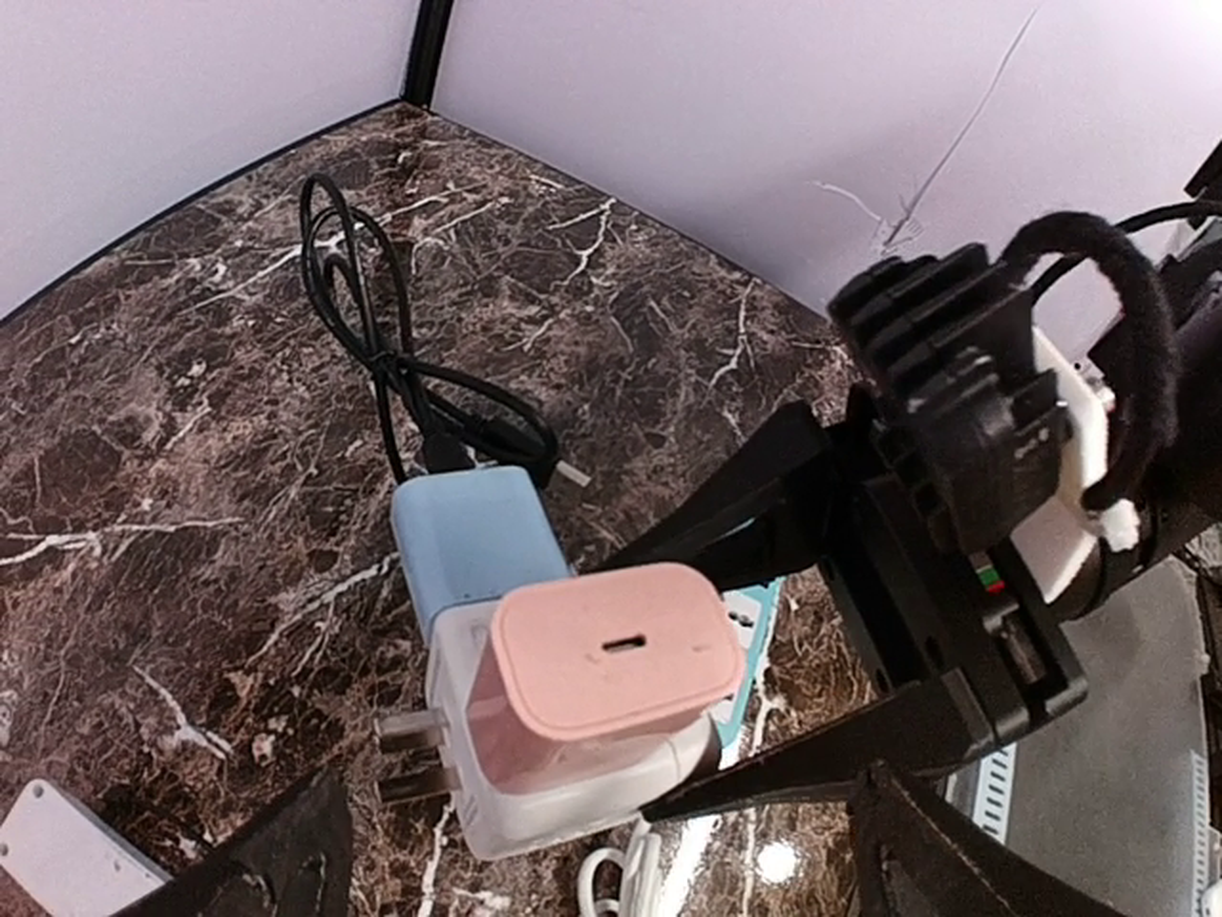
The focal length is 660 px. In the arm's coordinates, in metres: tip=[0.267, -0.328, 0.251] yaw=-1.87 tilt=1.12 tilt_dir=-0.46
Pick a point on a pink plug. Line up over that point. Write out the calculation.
Pink plug: at (600, 663)
Spot straight below the gripper: (549, 834)
Gap right in the image ~ -0.003 m
Gap up in the image ~ 0.023 m
Image right, in the arm's axes = (cos(yaw), sin(yaw)) = (cos(-1.87), sin(-1.87)) = (-0.295, -0.956)
Image up, in the arm's axes = (-sin(yaw), cos(yaw)) = (0.956, -0.295)
Move = gap right * image right + gap up * image up = -0.003 * (-0.295, -0.956) + 0.023 * (0.956, -0.295) = (0.023, -0.004) m
Goal = tip + move = (0.267, -0.328) + (0.023, -0.004) = (0.290, -0.332) m
Length of the move = sqrt(0.023**2 + (-0.004)**2) = 0.023 m
Lined up before the move (within 0.02 m)? 0.023 >= 0.02, so no
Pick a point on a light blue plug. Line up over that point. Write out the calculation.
Light blue plug: at (472, 530)
Spot straight below the gripper: (549, 834)
Gap right in the image ~ -0.021 m
Gap up in the image ~ 0.078 m
Image right, in the arm's axes = (cos(yaw), sin(yaw)) = (cos(-1.87), sin(-1.87)) = (-0.295, -0.956)
Image up, in the arm's axes = (-sin(yaw), cos(yaw)) = (0.956, -0.295)
Move = gap right * image right + gap up * image up = -0.021 * (-0.295, -0.956) + 0.078 * (0.956, -0.295) = (0.081, -0.003) m
Goal = tip + move = (0.267, -0.328) + (0.081, -0.003) = (0.348, -0.331) m
Length of the move = sqrt(0.081**2 + (-0.003)**2) = 0.081 m
Lined up before the move (within 0.02 m)? 0.081 >= 0.02, so no
